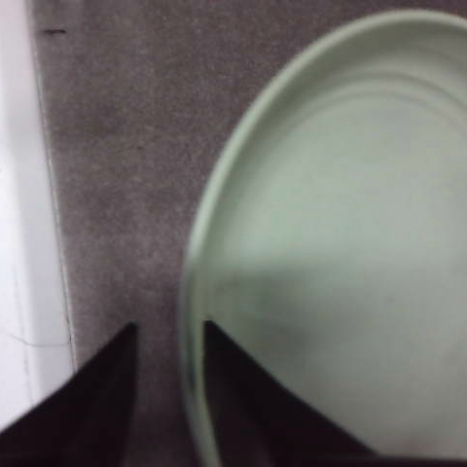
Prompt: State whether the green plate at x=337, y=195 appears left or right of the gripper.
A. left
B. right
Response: B. right

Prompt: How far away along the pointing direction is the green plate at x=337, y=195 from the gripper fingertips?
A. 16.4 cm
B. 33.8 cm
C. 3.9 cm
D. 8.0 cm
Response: D. 8.0 cm

